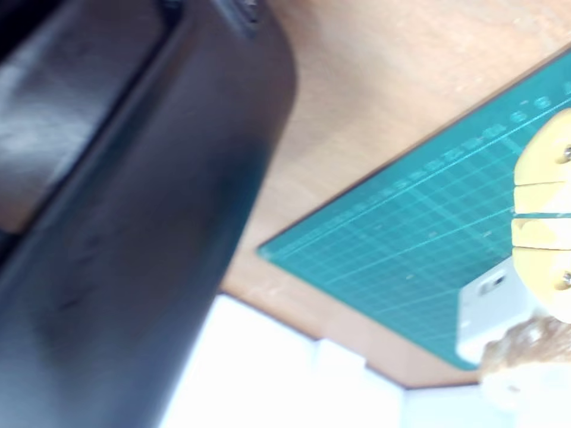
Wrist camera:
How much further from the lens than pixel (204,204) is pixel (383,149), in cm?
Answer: The additional distance from the camera to pixel (383,149), beyond pixel (204,204), is 15.6 centimetres.
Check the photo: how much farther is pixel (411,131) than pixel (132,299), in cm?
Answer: The depth gap between pixel (132,299) and the farther pixel (411,131) is 16.8 centimetres.
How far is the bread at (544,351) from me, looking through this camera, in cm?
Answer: From where the picture was taken, the bread at (544,351) is about 28.0 centimetres away.
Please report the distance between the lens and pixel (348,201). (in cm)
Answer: The distance between the lens and pixel (348,201) is 35.7 centimetres.
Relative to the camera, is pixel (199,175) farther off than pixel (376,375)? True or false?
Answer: false
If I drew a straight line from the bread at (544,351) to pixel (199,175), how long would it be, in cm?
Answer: The vector from the bread at (544,351) to pixel (199,175) has a length of 25.1 centimetres.
